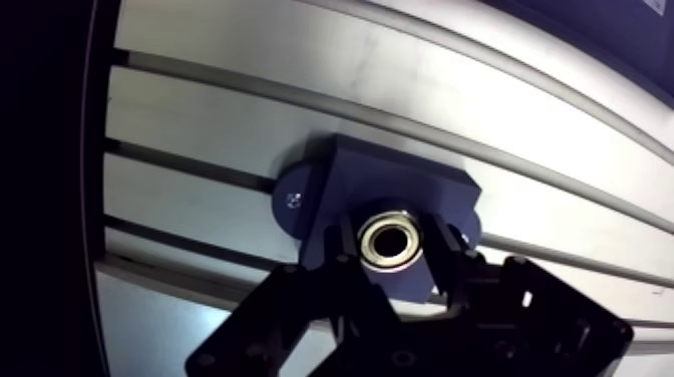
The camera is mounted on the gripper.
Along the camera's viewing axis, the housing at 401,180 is 17 cm out.
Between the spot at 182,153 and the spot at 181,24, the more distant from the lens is the spot at 182,153.
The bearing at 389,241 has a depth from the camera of 18 cm.
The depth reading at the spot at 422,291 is 20 cm.
